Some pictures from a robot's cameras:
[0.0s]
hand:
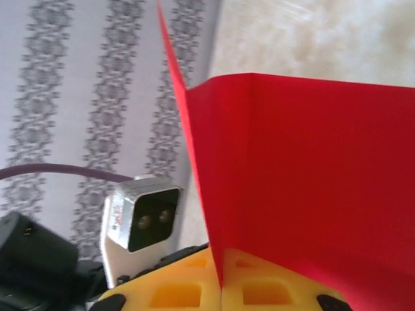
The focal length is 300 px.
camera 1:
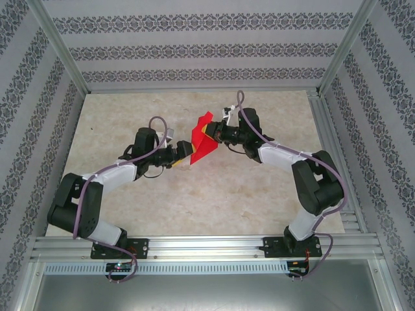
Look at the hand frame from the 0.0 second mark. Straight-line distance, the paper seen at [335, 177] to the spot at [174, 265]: 10.5cm.
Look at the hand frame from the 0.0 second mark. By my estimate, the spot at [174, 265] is 7.8cm from the camera.
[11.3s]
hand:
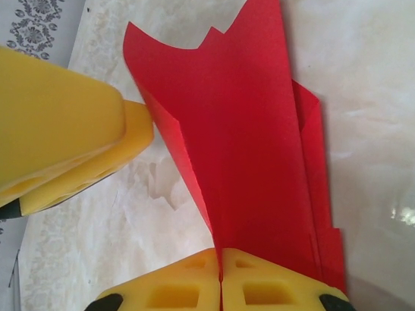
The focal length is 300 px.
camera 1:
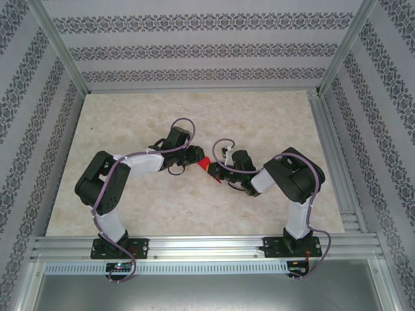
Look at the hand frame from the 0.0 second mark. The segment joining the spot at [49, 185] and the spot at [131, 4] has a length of 38.8cm.
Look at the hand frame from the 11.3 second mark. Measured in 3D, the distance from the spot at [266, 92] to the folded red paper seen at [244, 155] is 2.4cm.
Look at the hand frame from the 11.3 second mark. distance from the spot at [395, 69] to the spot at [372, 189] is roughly 3.3cm
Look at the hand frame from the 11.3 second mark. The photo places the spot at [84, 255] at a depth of 25.5cm.
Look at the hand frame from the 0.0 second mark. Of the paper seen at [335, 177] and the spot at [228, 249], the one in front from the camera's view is the spot at [228, 249].
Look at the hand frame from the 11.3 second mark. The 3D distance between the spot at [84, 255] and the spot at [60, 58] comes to 43.8cm.
